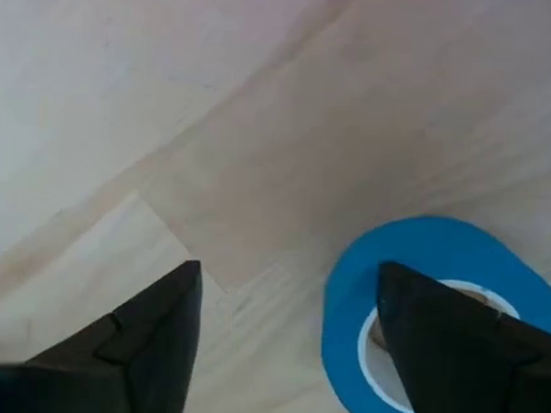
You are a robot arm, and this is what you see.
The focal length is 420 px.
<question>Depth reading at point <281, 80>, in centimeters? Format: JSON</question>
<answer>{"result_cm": 11}</answer>
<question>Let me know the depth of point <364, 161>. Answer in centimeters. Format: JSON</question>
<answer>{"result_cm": 11}</answer>
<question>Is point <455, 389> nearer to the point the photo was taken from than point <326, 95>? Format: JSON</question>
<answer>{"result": true}</answer>
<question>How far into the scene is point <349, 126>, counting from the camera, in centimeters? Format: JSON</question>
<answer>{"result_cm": 11}</answer>
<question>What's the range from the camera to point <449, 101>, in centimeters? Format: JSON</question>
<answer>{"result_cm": 10}</answer>
